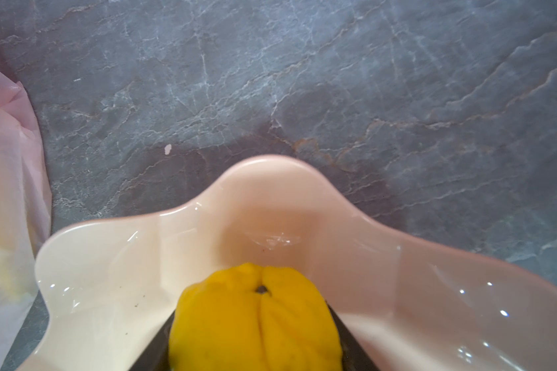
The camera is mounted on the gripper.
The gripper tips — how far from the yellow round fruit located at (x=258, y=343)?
32 millimetres

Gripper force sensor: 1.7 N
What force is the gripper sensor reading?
The gripper force sensor reads 1.7 N.

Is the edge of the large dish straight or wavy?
Wavy

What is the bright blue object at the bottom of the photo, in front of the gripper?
It isn't blue; it's yellow.

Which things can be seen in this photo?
A pale glossy dish, a rounded yellow object, dark gripper parts, a pinkish-white sheet-like item and a grey veined surface.

